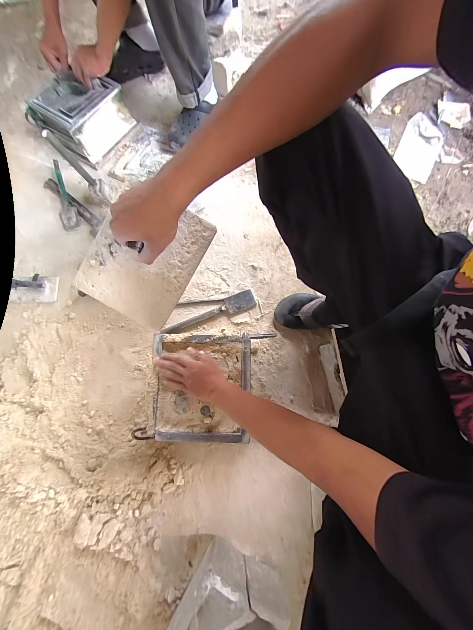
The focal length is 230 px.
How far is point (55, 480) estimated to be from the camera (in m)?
0.585

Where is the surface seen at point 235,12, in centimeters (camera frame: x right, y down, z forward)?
(-0.2, -89.8, 67.2)

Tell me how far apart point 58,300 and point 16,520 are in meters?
0.579

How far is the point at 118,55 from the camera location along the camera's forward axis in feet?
2.680

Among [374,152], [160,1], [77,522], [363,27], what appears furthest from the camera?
[77,522]

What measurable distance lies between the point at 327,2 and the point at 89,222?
80.9 centimetres

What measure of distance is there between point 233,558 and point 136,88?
149.8cm

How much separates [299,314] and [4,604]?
39.87 inches

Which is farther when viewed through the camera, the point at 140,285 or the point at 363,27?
the point at 140,285

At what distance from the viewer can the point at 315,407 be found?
2.092ft

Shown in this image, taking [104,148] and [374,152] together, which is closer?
[374,152]

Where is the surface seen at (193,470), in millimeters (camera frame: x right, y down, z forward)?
(-116, 415, 607)

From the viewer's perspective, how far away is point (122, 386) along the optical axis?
2.190 ft

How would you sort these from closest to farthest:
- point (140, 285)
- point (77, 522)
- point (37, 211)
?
point (140, 285) → point (77, 522) → point (37, 211)

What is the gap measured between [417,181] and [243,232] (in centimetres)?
61.2

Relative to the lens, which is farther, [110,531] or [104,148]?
[104,148]

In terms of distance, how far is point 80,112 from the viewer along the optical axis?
0.682 metres

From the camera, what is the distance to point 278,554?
1.837 feet

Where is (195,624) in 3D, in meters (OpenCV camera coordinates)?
(-0.087, 0.654, 0.480)

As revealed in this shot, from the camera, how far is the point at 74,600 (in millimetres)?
540

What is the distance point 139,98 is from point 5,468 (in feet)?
4.099

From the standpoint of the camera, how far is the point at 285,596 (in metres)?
0.509

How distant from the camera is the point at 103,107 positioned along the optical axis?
0.700 meters
